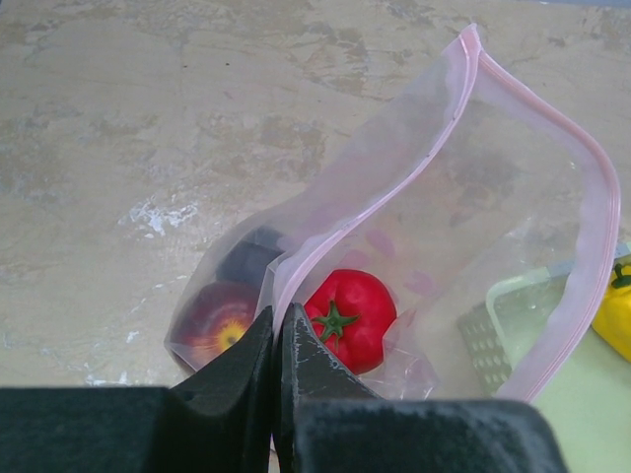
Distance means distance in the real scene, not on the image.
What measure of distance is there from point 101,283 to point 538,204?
0.47 metres

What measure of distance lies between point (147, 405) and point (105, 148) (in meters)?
0.48

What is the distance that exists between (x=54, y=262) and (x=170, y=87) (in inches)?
8.99

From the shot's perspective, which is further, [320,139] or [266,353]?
[320,139]

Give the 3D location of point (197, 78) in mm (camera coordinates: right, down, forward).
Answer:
(-137, -184, 489)

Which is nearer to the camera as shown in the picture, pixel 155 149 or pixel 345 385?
pixel 345 385

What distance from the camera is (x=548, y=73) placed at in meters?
0.54

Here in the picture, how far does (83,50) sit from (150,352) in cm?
36.2

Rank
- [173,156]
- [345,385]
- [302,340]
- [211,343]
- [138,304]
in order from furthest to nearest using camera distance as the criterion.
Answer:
[173,156] > [138,304] > [211,343] > [302,340] > [345,385]

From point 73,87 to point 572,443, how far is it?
2.055 feet

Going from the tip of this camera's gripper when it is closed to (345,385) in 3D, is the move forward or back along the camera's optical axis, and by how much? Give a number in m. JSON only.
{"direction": "back", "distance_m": 0.069}

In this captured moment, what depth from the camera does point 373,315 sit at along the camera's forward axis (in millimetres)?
302

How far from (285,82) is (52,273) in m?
0.32

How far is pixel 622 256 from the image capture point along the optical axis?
363 mm

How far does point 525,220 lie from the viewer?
1.545ft

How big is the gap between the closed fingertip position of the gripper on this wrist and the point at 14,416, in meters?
0.12

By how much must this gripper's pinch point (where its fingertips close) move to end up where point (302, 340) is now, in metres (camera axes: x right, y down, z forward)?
(0.008, 0.000, -0.043)

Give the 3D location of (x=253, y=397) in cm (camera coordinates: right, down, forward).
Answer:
(-1.0, 2.7, 7.0)

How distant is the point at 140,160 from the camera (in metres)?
0.45

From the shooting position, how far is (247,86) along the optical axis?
1.610 ft

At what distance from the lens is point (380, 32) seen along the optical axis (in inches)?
21.16

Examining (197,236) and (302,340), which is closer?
(302,340)

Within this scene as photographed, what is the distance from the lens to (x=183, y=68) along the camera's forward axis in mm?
491

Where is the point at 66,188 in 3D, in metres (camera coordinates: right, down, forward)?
(-0.256, -0.049, 0.428)

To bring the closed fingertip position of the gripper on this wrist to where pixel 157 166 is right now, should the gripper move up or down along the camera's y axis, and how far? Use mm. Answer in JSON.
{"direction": "up", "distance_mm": 100}

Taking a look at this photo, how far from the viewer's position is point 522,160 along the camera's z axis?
19.25 inches

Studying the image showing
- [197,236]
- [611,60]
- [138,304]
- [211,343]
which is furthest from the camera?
[611,60]
